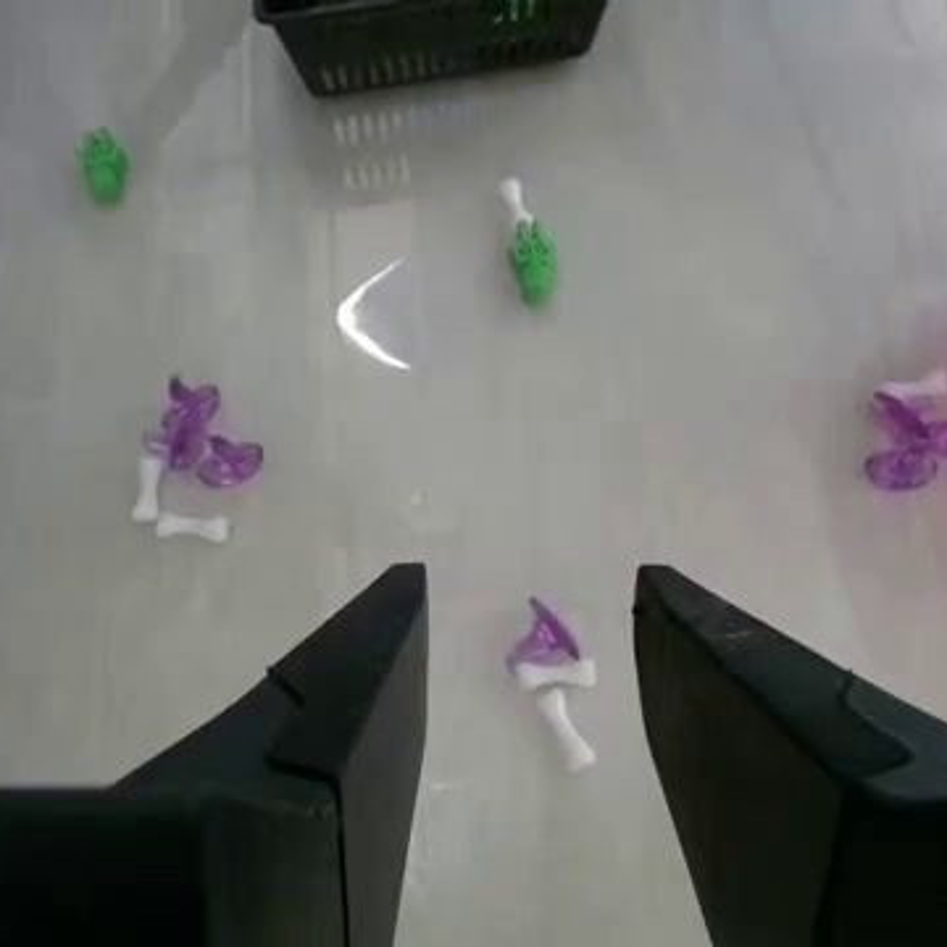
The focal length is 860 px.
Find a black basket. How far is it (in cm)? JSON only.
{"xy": [364, 43], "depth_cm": 36.1}
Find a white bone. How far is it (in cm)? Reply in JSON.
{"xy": [553, 701], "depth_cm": 26.5}
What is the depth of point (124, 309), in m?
0.34
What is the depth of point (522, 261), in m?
0.33
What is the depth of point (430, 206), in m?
0.36
